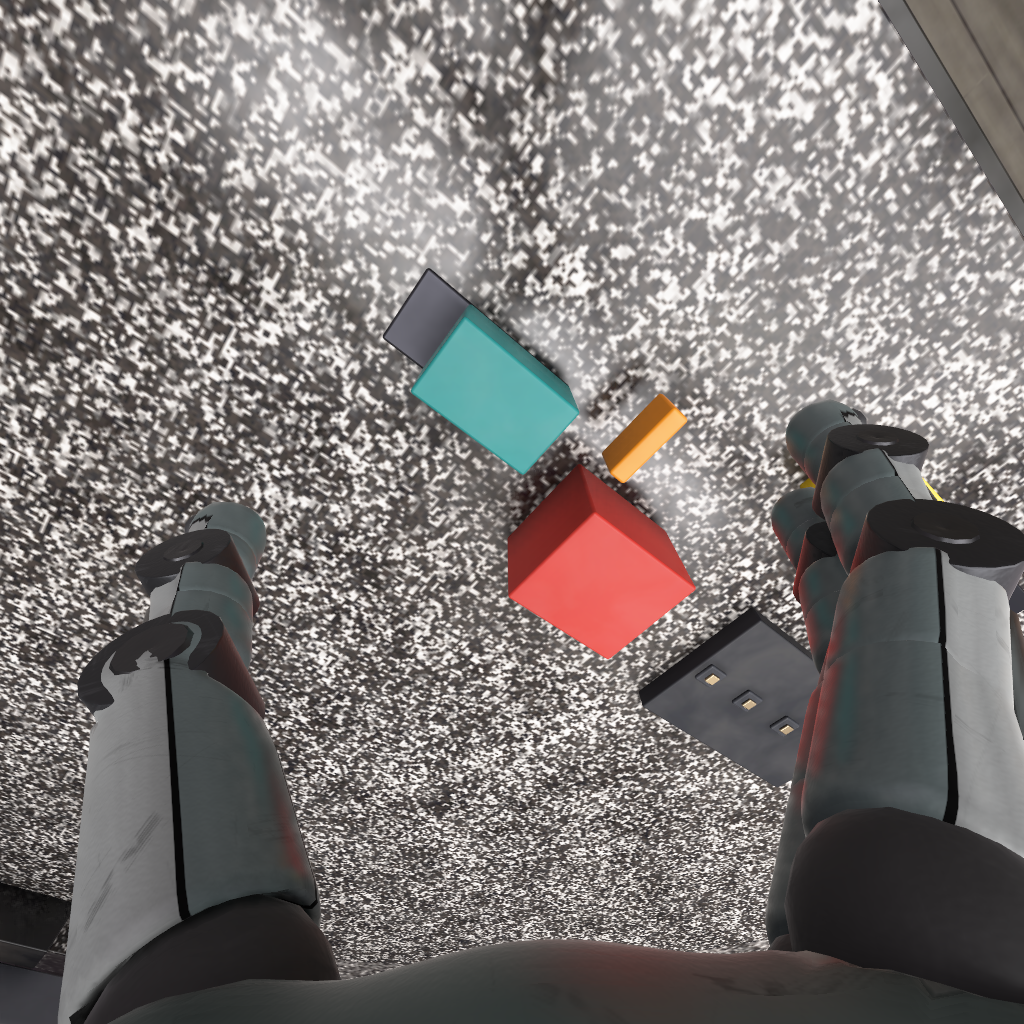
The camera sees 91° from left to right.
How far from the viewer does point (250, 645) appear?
0.307 ft

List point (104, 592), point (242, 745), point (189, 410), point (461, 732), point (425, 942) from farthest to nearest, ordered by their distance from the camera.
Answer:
1. point (425, 942)
2. point (461, 732)
3. point (104, 592)
4. point (189, 410)
5. point (242, 745)

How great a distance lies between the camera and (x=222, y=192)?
26.5 cm

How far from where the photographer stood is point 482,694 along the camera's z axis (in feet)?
1.51

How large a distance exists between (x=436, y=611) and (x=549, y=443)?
0.19 m

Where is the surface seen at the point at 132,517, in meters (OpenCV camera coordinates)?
(-0.276, 0.004, 0.362)

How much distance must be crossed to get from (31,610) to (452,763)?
0.39 metres

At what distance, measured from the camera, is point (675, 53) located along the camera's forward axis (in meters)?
0.24

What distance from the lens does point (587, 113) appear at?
0.25 m

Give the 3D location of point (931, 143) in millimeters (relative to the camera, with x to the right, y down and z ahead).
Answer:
(218, -192, 259)

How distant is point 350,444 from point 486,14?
23.5 centimetres

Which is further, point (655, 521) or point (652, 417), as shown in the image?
point (655, 521)

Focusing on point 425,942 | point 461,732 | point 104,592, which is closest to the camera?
point 104,592

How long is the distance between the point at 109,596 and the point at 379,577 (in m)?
0.22

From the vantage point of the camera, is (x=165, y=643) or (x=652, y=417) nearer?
(x=165, y=643)

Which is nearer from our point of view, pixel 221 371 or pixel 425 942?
pixel 221 371

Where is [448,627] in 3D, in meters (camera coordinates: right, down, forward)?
(-0.053, 0.097, 0.419)

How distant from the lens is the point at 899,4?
0.861 feet

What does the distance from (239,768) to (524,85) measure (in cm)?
30.6

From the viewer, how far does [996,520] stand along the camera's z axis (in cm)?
6.8

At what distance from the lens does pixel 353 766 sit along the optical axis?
51.1 centimetres

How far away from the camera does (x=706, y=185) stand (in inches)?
10.51

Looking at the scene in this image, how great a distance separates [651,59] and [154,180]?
26.0cm
